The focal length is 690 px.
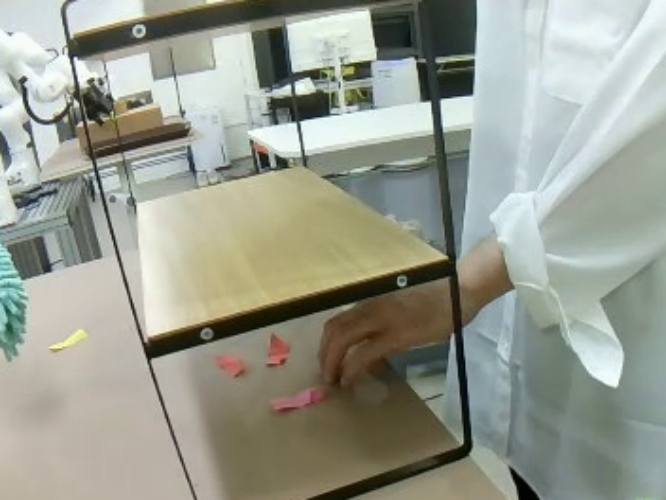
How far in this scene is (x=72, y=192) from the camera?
2.501 meters

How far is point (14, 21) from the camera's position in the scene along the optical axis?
5.375 meters

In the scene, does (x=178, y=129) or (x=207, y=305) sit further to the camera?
(x=178, y=129)

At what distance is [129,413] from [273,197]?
0.256 meters

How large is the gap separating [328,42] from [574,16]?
5.285 meters

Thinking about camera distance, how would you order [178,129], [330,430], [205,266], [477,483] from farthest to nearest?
1. [178,129]
2. [330,430]
3. [205,266]
4. [477,483]

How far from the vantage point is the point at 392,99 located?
5947 millimetres

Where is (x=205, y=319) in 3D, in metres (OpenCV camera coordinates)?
(-0.079, 0.041, 0.414)

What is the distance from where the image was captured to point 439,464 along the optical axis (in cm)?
49.3

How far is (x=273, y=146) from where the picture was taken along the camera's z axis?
2011mm

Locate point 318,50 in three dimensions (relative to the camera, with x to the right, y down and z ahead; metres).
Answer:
(-0.142, -1.673, 5.554)

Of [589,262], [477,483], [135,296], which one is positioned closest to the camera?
[589,262]

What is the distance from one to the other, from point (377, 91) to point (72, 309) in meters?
5.260

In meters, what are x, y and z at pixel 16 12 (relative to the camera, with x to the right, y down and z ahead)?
(-2.817, -2.137, 5.355)

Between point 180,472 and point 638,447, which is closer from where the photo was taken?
point 638,447

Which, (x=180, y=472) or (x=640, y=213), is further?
(x=180, y=472)

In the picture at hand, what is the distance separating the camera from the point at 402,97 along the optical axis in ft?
19.432

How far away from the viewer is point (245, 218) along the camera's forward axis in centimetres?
62.0

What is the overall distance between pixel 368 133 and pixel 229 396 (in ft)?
4.817

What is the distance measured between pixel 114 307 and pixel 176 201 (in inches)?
10.51

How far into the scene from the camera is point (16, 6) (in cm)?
534.4

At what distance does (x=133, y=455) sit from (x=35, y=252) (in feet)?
6.679

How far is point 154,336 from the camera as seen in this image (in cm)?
40.1
